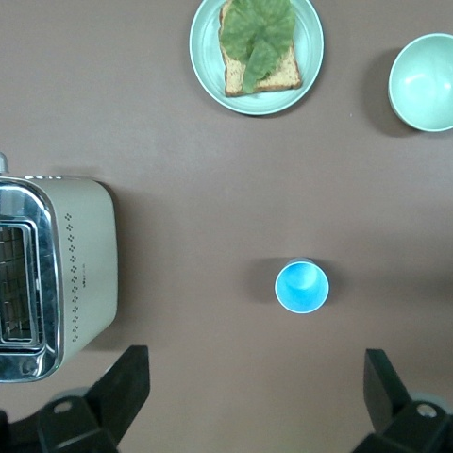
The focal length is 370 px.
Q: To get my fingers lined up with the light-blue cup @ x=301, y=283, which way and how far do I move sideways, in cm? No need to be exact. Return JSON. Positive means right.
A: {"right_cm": 4}
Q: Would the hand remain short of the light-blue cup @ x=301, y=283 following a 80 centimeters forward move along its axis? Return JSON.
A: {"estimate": false}
